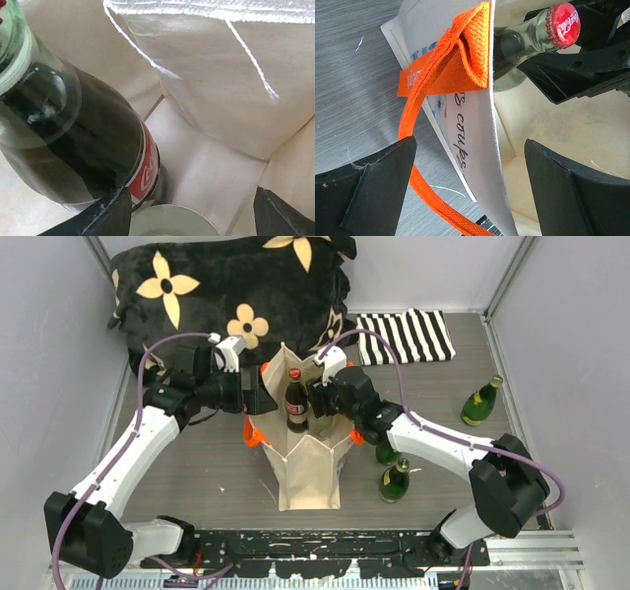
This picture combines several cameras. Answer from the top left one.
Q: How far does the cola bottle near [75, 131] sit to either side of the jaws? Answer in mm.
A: left 36
